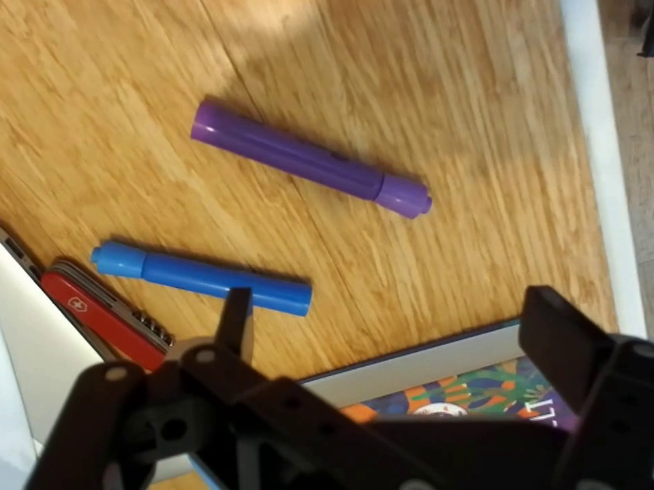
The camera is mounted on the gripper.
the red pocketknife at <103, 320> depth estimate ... 27.4 centimetres
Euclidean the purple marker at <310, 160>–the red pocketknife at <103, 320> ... 14.9 centimetres
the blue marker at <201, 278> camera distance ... 27.3 centimetres
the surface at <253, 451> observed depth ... 9.5 centimetres
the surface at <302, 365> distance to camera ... 32.0 centimetres
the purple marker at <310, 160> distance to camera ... 24.3 centimetres
